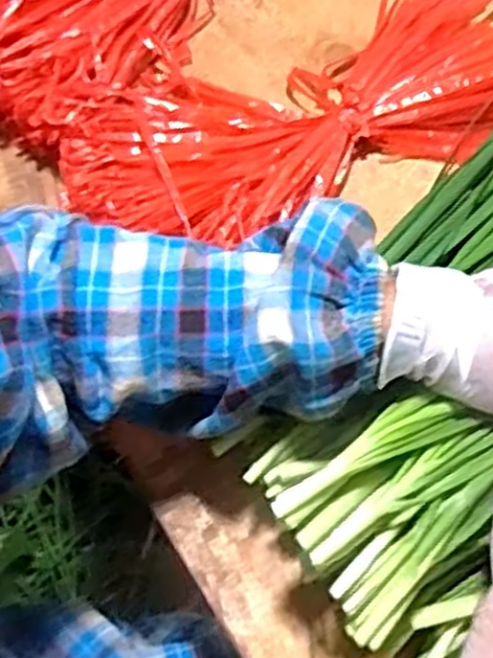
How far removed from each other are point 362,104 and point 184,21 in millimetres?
163

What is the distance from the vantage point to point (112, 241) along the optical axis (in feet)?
1.16

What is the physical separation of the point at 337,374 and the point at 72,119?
0.861 feet

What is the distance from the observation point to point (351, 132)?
1.643 ft

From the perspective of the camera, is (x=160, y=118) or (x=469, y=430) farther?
(x=160, y=118)

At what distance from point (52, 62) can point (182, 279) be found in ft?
0.81

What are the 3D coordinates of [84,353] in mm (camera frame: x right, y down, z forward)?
(-68, 8, 344)

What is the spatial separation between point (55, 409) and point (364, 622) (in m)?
0.16

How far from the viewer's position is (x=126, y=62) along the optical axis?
1.735 feet

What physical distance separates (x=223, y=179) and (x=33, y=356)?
0.621 feet

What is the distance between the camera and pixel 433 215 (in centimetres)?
46.9

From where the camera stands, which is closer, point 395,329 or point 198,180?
point 395,329

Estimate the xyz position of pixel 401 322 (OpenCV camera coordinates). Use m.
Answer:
(0.067, -0.004, 0.331)

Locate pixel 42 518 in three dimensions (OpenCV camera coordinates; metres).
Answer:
(-0.230, 0.209, 0.967)

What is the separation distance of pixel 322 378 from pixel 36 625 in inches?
11.89

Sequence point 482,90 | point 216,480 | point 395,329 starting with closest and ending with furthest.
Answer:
point 395,329
point 216,480
point 482,90

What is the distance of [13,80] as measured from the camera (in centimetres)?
50.2

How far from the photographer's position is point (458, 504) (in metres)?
0.34

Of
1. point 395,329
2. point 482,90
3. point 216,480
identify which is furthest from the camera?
point 482,90

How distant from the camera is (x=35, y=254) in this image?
34.9 cm

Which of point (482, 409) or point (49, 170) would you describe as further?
point (49, 170)

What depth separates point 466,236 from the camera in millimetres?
458

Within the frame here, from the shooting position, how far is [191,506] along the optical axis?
0.44 metres
